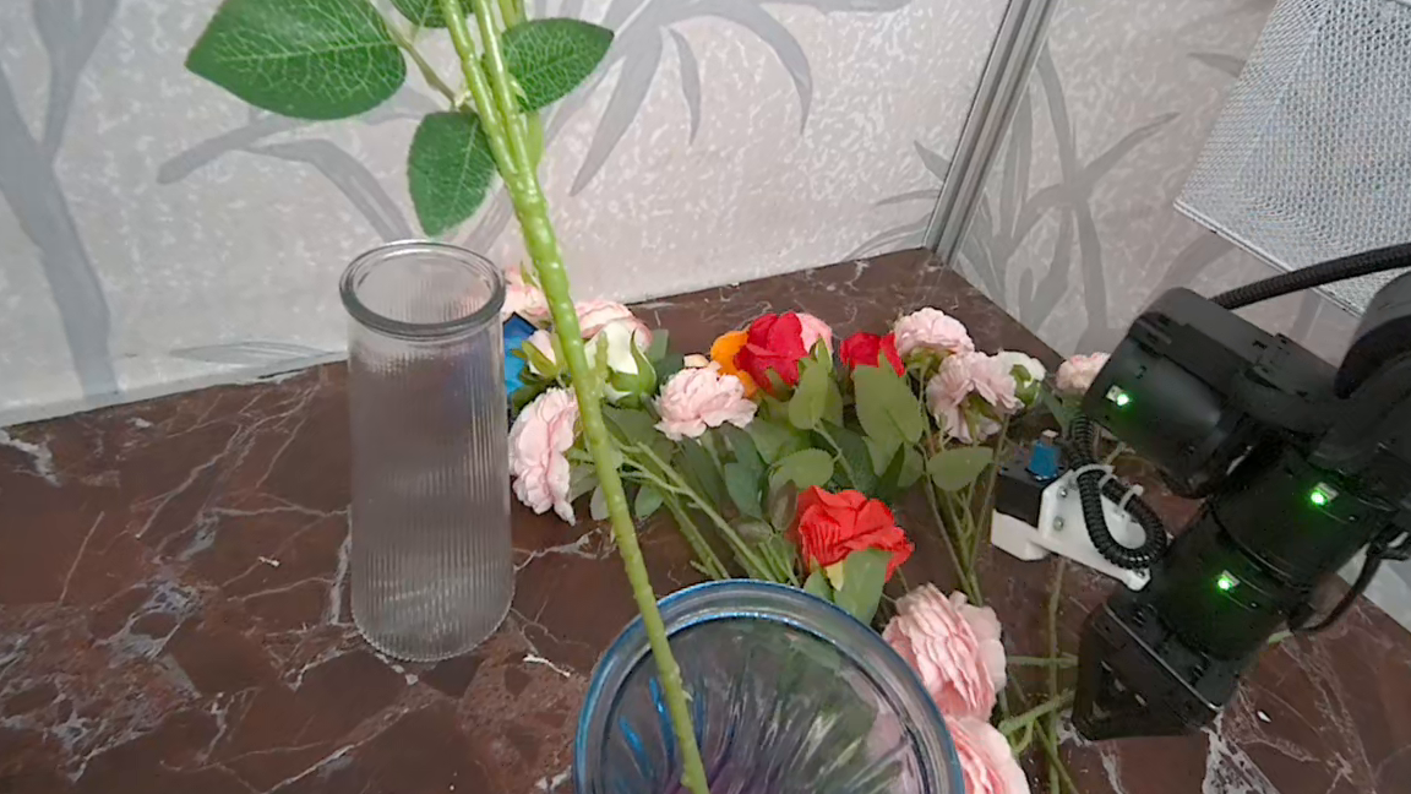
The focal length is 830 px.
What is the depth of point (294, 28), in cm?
17.5
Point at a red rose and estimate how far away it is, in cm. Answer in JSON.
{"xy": [843, 522], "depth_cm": 51.2}
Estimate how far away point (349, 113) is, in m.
0.177
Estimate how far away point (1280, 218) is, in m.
0.669
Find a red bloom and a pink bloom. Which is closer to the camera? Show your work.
Red bloom: pixel (769, 359), depth ≈ 61.6 cm
Pink bloom: pixel (949, 635), depth ≈ 45.0 cm
Comparison: 45.0 < 61.6
Closer: pink bloom
